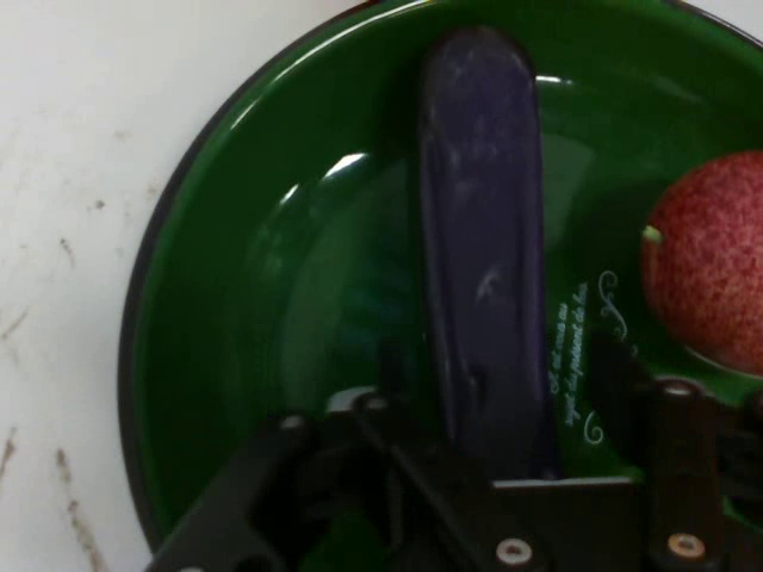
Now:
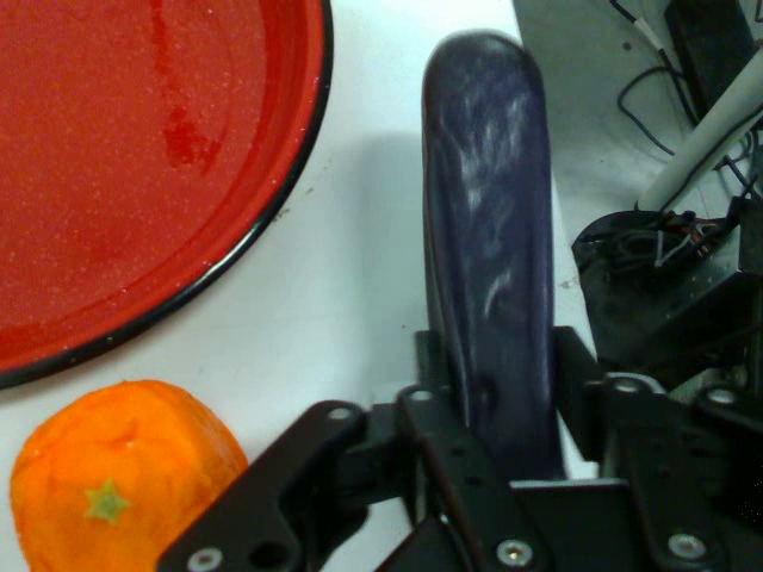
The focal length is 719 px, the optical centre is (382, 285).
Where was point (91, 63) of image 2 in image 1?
out of view
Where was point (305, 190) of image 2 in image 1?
out of view
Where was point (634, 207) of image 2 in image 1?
out of view
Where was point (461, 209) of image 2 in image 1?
moved
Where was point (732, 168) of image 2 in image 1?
out of view
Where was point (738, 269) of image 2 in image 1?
out of view
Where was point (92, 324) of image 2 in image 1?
out of view
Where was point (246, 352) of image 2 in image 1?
out of view
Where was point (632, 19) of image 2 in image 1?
out of view
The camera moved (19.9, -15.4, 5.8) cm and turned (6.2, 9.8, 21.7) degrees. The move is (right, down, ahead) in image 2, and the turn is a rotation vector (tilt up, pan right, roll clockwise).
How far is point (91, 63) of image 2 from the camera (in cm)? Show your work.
Same point in image 1: out of view, so can't triangulate
Depth ≈ 27.1 cm
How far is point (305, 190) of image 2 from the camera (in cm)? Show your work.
Same point in image 1: out of view, so can't triangulate
Depth ≈ 26.5 cm
